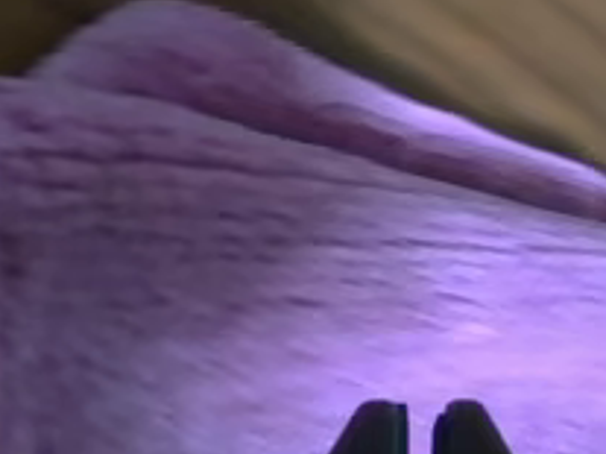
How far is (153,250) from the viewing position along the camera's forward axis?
0.461 ft

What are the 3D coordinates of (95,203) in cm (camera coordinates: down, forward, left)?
(-0.4, 13.3, 2.8)

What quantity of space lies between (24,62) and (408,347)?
0.280 feet

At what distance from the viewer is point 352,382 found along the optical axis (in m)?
0.17

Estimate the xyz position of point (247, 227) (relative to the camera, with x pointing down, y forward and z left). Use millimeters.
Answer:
(0, 150, 8)

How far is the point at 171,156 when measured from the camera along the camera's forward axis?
0.457 ft

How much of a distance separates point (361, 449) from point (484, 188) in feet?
0.37

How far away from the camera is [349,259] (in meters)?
0.16

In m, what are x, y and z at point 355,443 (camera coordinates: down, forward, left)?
(0.018, 0.085, -0.005)

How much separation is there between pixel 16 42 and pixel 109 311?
0.04m

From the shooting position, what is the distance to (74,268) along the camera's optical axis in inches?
5.25

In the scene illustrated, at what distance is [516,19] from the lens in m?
0.19

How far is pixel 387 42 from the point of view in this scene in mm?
170

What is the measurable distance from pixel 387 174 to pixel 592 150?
0.07 meters

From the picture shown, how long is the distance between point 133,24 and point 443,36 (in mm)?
67

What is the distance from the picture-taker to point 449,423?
88 millimetres

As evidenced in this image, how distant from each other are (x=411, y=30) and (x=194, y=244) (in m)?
0.06

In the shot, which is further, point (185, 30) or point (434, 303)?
point (434, 303)

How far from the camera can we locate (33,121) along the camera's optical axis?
0.12 meters

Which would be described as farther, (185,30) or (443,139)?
(443,139)
